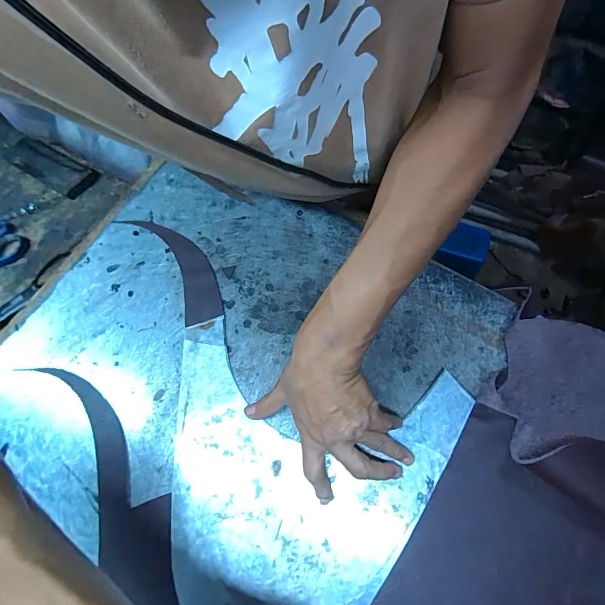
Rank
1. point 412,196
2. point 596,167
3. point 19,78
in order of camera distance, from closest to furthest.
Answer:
point 19,78 < point 412,196 < point 596,167

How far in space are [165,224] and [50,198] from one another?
0.208 meters

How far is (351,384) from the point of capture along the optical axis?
28.7 cm

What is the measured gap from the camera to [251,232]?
461 millimetres

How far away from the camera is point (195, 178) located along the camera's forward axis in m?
0.493

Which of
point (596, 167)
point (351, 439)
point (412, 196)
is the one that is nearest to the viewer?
point (412, 196)

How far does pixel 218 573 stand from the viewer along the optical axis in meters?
0.318

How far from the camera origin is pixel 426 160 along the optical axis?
0.799 ft

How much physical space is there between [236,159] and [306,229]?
0.575 feet

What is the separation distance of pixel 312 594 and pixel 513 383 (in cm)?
28.2

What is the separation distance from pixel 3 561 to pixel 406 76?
0.365 metres

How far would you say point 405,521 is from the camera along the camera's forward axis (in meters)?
0.321

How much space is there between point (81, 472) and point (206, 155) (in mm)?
338

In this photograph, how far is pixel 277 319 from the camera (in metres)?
0.416

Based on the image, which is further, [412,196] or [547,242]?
[547,242]

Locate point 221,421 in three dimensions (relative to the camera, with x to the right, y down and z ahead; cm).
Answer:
(-8.5, 12.8, 37.4)

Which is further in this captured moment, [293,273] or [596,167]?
[596,167]

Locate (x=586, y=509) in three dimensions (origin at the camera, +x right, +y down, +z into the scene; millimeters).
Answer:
(263, 192, 299)

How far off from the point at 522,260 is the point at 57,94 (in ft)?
5.299

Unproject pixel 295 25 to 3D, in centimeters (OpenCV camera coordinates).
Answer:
(-0.3, -13.2, 17.6)

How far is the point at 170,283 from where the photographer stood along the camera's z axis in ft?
1.461

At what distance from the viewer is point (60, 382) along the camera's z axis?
1.346 feet

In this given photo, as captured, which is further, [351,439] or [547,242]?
[547,242]
